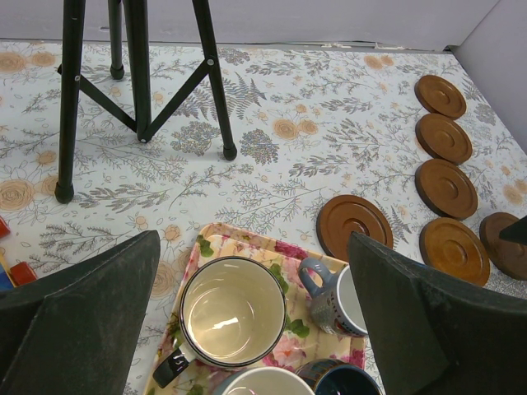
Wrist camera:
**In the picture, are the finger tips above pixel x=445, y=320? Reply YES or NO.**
YES

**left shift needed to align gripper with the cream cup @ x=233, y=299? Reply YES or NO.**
YES

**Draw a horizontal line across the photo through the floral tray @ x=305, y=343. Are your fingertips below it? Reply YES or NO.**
NO

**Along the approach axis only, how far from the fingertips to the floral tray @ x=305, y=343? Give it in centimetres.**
2 centimetres

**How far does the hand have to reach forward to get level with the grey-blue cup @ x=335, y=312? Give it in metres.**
0.03 metres

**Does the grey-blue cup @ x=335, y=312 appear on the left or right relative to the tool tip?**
Right

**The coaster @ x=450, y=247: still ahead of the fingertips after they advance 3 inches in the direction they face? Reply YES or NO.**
YES

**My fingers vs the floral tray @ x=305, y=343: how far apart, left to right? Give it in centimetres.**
5 centimetres right

